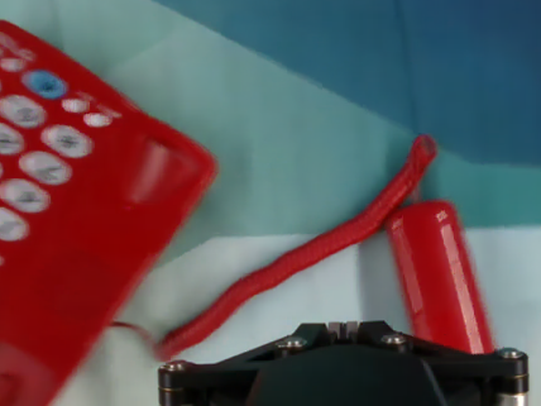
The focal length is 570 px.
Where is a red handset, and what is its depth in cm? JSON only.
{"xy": [445, 306], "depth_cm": 34.5}
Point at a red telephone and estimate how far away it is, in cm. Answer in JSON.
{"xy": [73, 182], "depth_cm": 32.5}
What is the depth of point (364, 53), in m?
0.37
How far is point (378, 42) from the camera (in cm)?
37.2
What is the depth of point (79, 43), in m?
0.36
